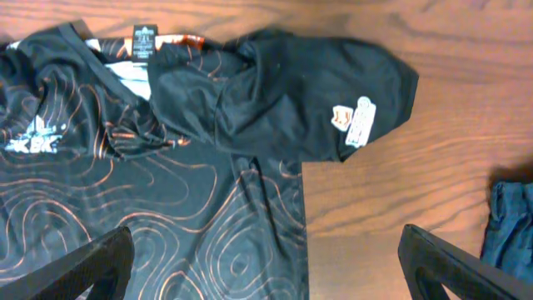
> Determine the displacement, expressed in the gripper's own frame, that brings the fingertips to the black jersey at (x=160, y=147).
5.3 in to the left, 2.8 in down, 9.6 in forward
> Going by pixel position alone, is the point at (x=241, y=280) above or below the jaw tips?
Below
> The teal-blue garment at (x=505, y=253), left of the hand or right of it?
Right
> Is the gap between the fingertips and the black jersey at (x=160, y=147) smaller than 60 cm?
Yes
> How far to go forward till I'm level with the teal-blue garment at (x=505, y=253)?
Roughly 7.1 in
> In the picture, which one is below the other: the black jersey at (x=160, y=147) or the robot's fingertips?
The robot's fingertips
